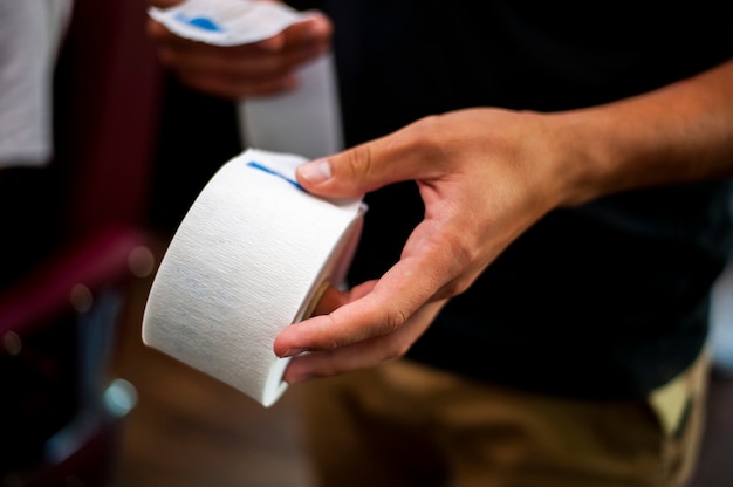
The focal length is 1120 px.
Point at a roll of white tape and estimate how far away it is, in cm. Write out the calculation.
Pixel: (248, 271)
Edge pixels: (194, 367), (305, 158)
Apparent size = √((305 − 194)² + (367 − 158)²) = 237 px
Real size ≈ 11.0 cm
Distance = focal length × real size ÷ apparent size = 1120 × 11.0 ÷ 237 = 52.0 cm
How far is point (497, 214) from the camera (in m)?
0.540
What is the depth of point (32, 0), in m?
0.643
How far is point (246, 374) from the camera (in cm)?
53.7
